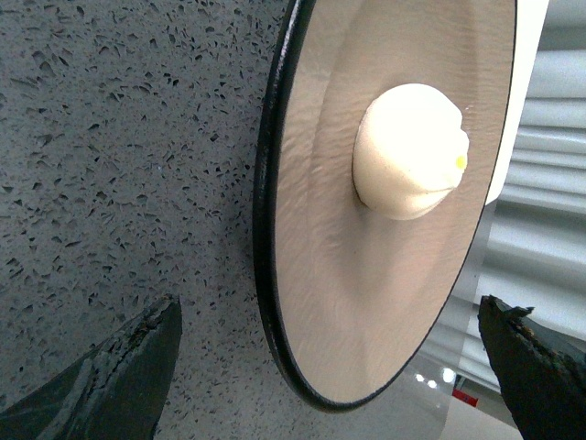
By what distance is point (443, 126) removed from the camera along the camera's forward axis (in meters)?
0.135

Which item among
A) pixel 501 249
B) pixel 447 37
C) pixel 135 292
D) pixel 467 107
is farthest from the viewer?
pixel 501 249

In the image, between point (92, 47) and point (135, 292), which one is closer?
point (92, 47)

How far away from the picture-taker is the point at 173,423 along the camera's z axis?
137 mm

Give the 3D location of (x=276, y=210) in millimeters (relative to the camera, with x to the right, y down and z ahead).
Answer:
(-4, -3, 83)

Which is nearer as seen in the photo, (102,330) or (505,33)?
(102,330)

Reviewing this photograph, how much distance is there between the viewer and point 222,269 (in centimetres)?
13.8

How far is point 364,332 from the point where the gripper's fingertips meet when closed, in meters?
0.078

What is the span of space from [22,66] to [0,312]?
0.186 feet

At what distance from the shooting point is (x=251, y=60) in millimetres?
126

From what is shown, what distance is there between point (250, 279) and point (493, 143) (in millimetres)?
181

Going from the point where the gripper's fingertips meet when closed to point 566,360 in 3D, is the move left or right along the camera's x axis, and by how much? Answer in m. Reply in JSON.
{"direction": "right", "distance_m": 0.047}

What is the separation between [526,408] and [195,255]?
10.3 centimetres

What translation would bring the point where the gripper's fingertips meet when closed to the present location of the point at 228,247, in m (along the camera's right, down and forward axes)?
(-0.032, -0.014, 0.038)

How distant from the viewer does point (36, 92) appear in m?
0.082

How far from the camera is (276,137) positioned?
7.6 cm

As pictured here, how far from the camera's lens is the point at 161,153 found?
0.108 metres

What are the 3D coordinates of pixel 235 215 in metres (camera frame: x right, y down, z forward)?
(-0.022, -0.003, 0.137)

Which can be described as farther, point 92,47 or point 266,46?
point 266,46

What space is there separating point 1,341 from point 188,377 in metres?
0.066

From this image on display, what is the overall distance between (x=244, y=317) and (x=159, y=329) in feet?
0.231

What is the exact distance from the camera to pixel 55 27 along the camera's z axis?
8.2 centimetres

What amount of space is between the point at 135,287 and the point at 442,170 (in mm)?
114

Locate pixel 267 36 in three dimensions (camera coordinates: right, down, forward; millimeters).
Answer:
(-9, -67, 130)

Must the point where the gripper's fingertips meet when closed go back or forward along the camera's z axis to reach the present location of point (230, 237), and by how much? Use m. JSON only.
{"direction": "forward", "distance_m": 0.037}

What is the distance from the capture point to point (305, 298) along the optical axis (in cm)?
11.7

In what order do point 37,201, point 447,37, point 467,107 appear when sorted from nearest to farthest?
point 37,201
point 447,37
point 467,107
